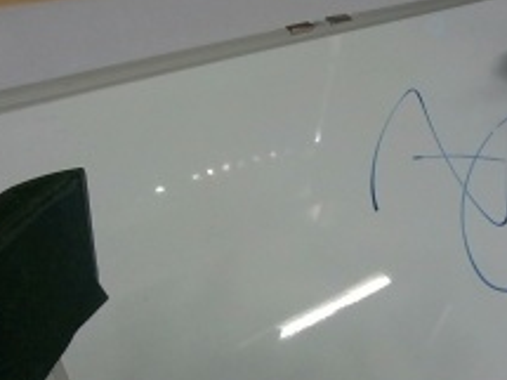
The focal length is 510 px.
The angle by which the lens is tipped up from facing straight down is 46°.
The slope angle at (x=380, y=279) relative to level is 2°.
